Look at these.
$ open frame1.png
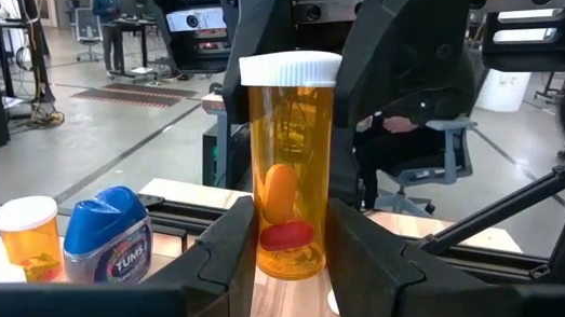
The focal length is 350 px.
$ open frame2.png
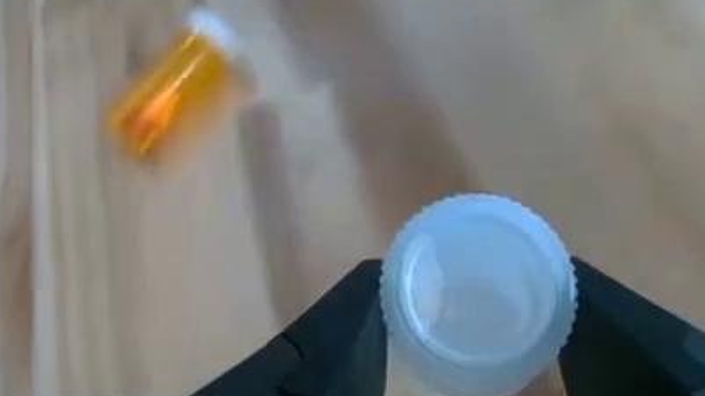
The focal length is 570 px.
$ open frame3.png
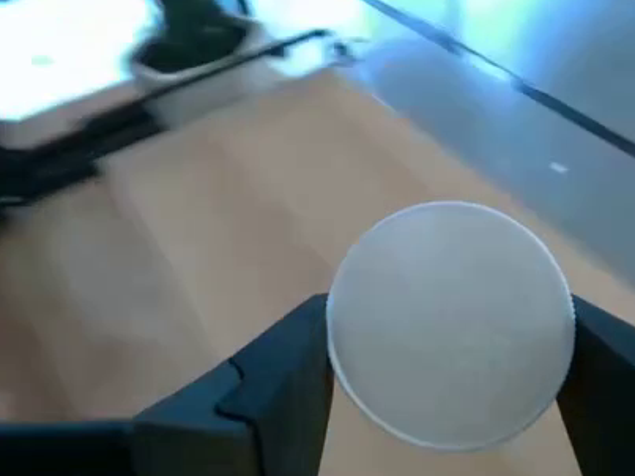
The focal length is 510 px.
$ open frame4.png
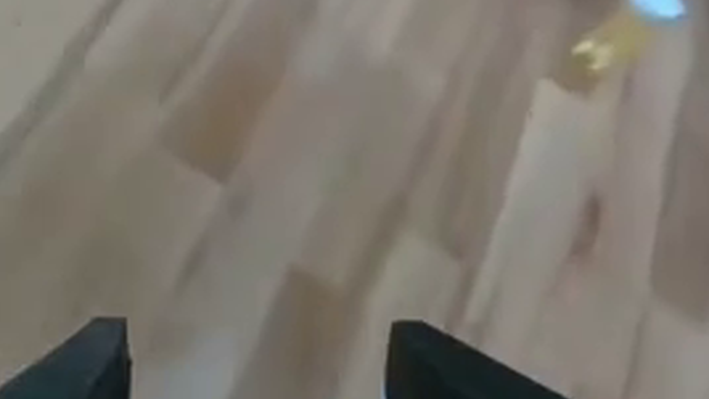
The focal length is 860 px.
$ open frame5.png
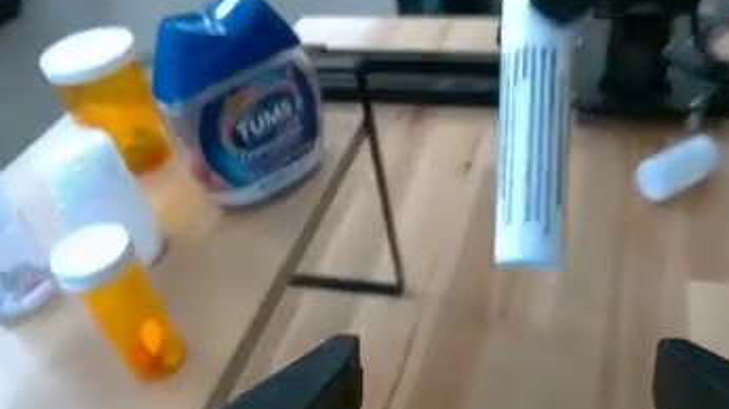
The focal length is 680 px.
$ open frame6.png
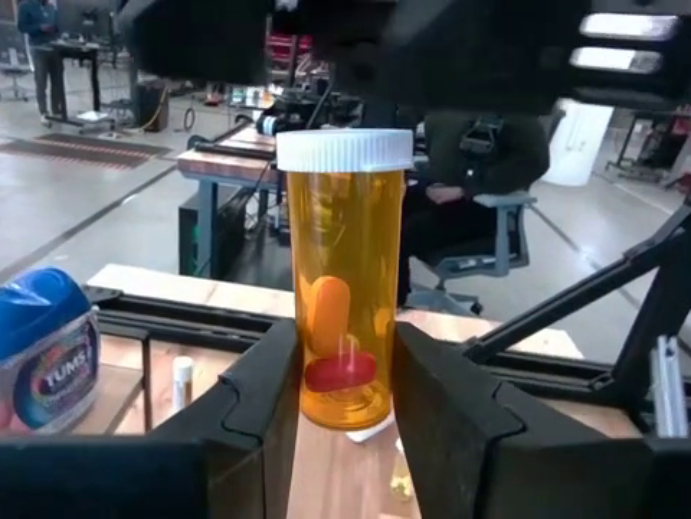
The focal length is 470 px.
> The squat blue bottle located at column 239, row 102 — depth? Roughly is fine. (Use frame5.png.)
0.3 meters.
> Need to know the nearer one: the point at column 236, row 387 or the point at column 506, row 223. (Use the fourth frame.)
The point at column 236, row 387.
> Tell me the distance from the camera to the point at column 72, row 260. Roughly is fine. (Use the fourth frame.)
0.4 meters.
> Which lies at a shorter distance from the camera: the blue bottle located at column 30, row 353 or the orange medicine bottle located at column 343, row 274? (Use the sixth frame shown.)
The orange medicine bottle.
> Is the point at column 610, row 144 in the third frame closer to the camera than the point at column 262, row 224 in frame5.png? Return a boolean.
False
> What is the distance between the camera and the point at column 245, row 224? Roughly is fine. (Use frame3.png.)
0.3 meters.
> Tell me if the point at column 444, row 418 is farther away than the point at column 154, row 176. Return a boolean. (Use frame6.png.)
False
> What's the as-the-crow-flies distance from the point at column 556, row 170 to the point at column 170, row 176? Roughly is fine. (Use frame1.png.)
2.5 meters.
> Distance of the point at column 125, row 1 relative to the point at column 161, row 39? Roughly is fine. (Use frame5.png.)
3.4 meters.
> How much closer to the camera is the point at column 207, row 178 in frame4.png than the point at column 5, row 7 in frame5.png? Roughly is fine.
3.1 meters.
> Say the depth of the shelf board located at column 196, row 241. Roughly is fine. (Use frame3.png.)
0.3 meters.
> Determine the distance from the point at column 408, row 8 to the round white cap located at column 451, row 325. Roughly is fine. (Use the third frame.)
2.8 meters.
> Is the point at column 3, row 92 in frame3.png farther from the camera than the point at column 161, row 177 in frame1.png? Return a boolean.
False
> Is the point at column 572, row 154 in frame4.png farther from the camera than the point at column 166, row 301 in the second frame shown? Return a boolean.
True
